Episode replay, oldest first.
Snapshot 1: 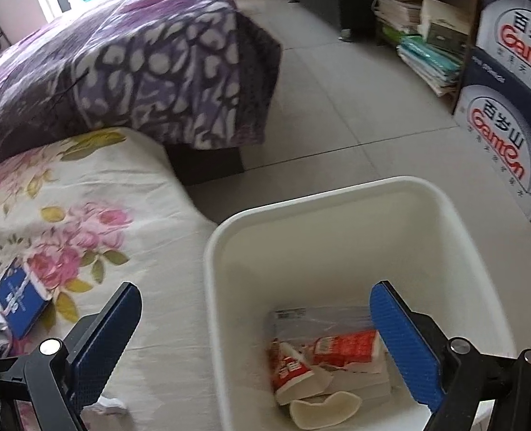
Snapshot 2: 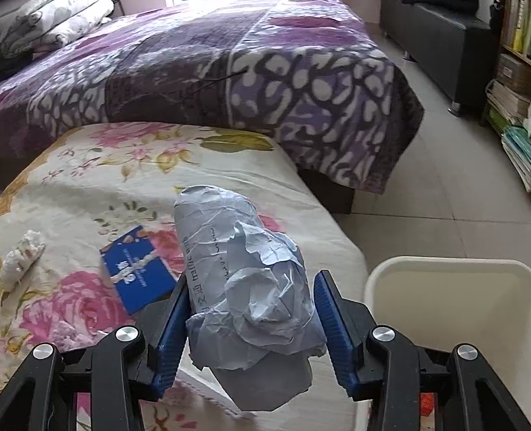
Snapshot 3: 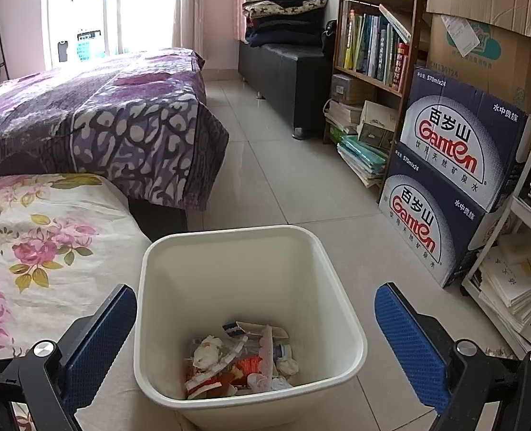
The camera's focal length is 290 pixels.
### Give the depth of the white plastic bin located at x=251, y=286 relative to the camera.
About 43.1 cm

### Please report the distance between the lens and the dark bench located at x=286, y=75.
About 122.7 cm

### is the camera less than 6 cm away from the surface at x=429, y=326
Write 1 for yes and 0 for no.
0

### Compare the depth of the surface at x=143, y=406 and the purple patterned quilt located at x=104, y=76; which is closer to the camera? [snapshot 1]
The surface at x=143, y=406

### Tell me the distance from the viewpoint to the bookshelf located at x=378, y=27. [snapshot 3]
About 82.7 cm

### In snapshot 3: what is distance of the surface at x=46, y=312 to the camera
About 25.4 cm

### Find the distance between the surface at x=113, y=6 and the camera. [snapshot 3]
About 180.6 cm

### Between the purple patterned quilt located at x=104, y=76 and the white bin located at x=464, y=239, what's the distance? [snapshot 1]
About 51.9 cm

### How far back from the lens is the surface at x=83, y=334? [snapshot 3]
About 7.0 cm

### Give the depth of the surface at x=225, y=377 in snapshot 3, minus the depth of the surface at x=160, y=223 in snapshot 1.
12.8 cm

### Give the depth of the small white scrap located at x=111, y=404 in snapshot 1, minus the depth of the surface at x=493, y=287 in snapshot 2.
-8.5 cm

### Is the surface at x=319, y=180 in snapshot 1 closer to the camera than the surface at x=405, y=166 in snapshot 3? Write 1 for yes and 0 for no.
1

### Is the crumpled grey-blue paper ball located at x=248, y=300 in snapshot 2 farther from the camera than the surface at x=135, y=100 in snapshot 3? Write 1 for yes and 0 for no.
0

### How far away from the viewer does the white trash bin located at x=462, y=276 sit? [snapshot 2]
About 25.5 cm

